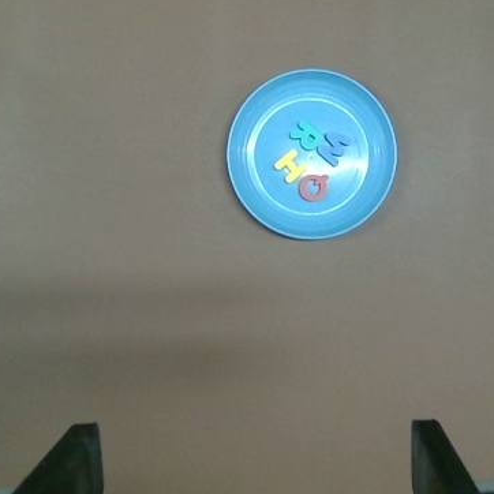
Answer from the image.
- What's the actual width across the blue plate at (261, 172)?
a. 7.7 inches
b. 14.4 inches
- a
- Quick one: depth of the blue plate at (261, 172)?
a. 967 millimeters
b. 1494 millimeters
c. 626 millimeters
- c
